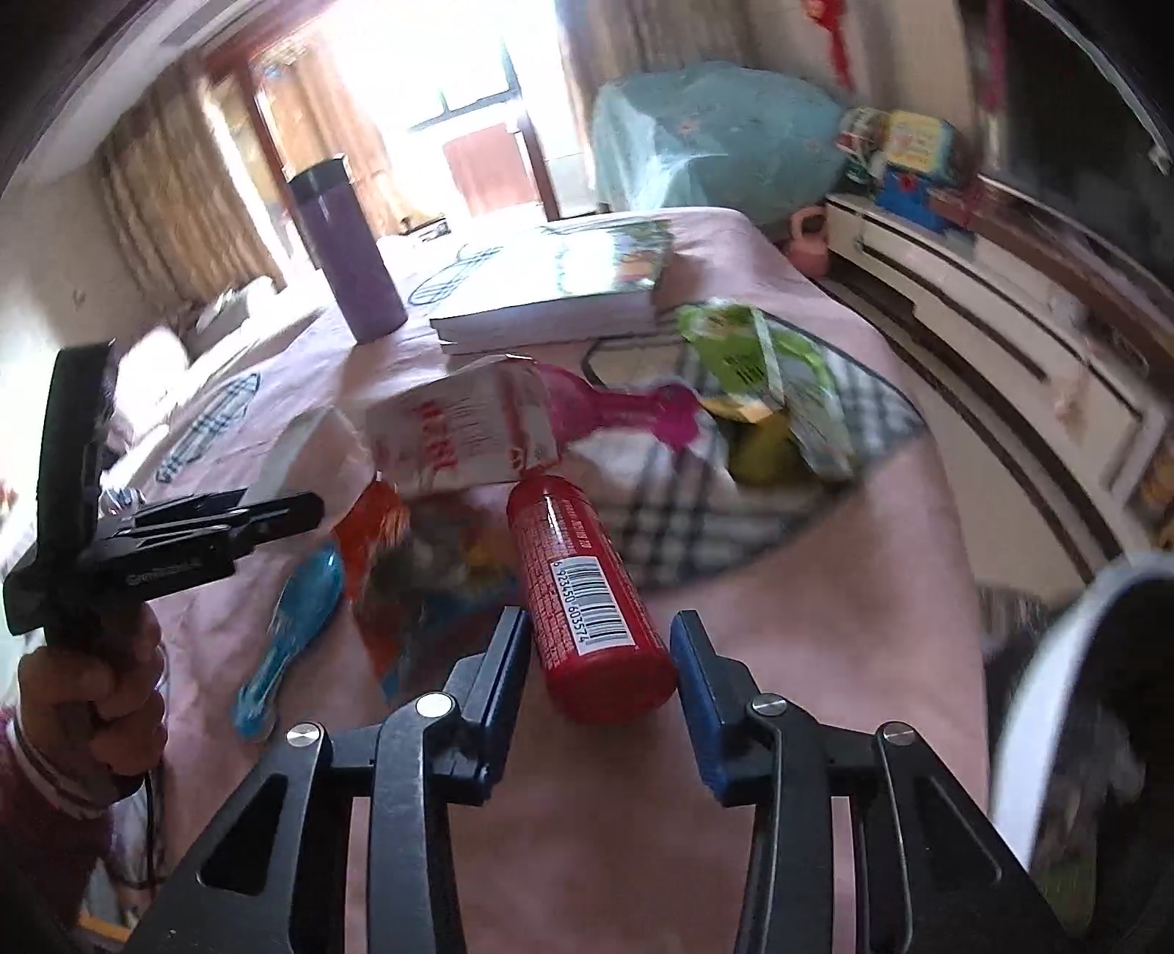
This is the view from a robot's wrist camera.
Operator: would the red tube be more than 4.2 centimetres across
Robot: no
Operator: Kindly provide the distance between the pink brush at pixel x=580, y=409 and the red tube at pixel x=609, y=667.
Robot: approximately 11.2 centimetres
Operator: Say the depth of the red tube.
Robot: approximately 9.3 centimetres
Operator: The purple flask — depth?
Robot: approximately 31.0 centimetres
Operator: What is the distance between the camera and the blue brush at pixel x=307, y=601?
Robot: approximately 17.1 centimetres
